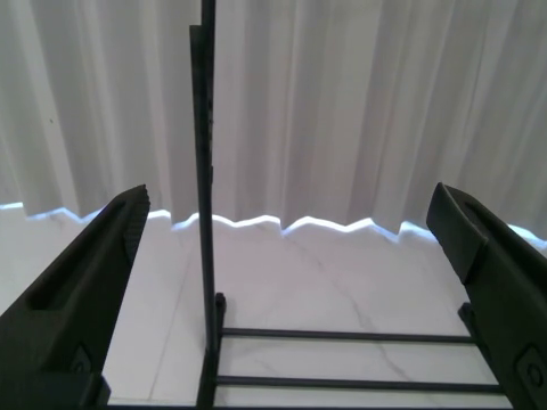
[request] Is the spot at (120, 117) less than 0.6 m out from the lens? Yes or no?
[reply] No.
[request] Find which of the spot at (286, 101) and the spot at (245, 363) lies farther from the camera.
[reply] The spot at (286, 101).
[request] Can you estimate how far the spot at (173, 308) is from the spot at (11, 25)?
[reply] Around 0.990 m.
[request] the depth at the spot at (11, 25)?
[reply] Around 1.093 m.
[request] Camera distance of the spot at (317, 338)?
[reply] Around 0.961 m.
